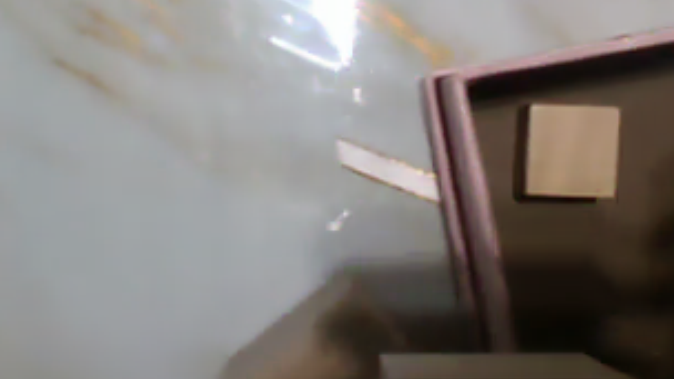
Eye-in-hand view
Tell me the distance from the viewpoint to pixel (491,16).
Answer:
approx. 358 mm
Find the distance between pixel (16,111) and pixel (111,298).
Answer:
approx. 75 mm
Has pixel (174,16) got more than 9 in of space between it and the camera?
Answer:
yes
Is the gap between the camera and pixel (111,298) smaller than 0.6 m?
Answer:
yes
